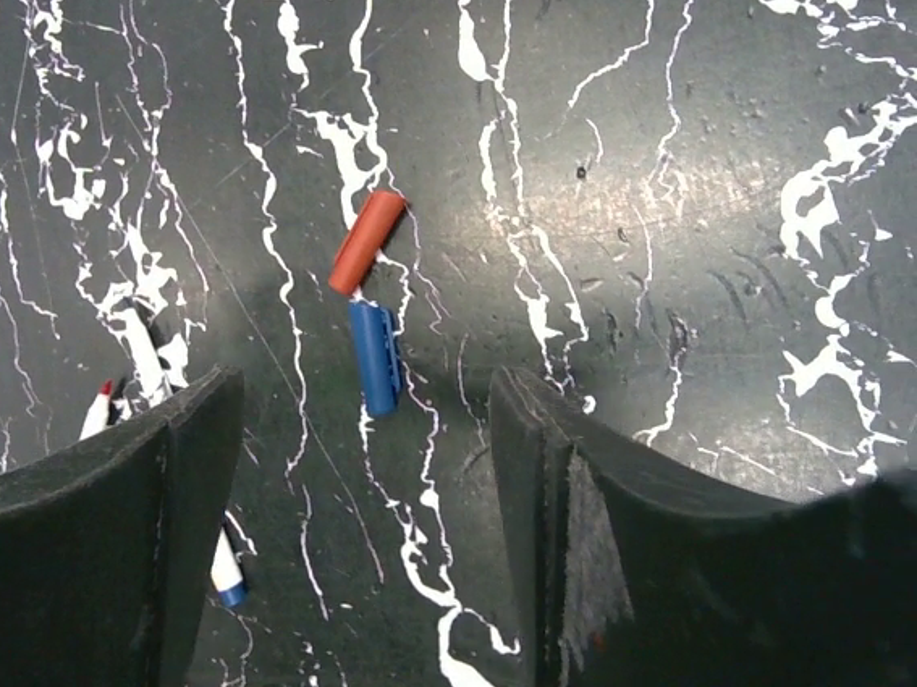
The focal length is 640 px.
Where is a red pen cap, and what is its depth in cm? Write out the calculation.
Location: (384, 207)
Opposite edges: (335, 290), (392, 192)
Apparent size = √((392 − 335)² + (290 − 192)²) = 113 px
True size ≈ 4.2 cm
Depth = focal length × true size ÷ apparent size = 640 × 4.2 ÷ 113 = 23.8 cm
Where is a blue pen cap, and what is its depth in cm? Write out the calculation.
Location: (372, 324)
Opposite edges: (369, 304), (388, 413)
Apparent size = √((388 − 369)² + (413 − 304)²) = 111 px
True size ≈ 4.0 cm
Depth = focal length × true size ÷ apparent size = 640 × 4.0 ÷ 111 = 23.1 cm
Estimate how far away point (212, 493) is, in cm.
12.5
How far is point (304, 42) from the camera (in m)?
0.248
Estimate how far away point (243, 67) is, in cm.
25.5
